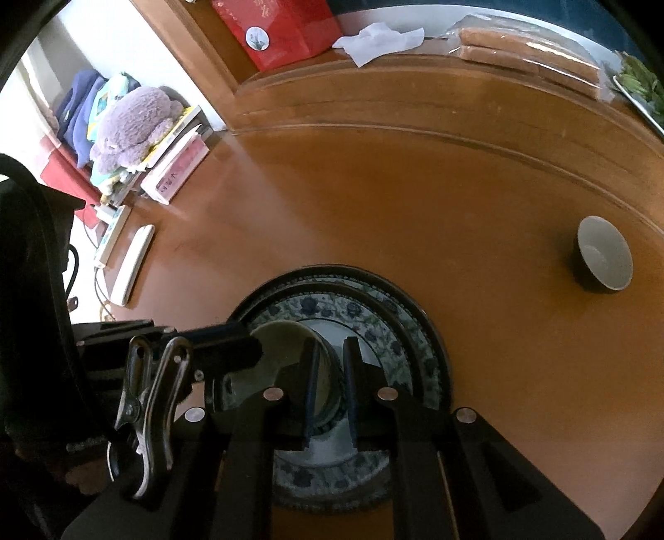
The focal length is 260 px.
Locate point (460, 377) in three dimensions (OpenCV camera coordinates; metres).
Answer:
(0.081, 0.062, 0.139)

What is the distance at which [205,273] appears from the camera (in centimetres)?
26.4

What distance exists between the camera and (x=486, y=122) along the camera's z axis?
0.178 m

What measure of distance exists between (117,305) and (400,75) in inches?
21.09

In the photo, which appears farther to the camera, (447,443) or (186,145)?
(186,145)

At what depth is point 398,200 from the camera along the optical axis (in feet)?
0.697

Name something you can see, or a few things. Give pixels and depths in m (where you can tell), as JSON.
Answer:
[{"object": "power strip", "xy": [133, 261], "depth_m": 0.336}, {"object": "plates", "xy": [398, 327], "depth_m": 0.146}, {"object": "plush toy", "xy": [133, 121]}]

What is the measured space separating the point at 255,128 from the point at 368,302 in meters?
0.394

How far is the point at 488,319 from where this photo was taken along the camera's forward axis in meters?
0.147

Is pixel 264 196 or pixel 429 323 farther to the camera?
pixel 264 196

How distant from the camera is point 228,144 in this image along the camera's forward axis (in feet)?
1.336

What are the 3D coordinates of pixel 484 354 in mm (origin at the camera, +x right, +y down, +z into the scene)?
(98, 48, 139)

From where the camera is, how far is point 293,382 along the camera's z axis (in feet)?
0.277

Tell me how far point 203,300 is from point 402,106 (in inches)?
11.64

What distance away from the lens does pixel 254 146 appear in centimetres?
35.9

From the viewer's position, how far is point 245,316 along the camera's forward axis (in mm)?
184

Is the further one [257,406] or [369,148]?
[369,148]

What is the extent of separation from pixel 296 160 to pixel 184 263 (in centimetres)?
19.2
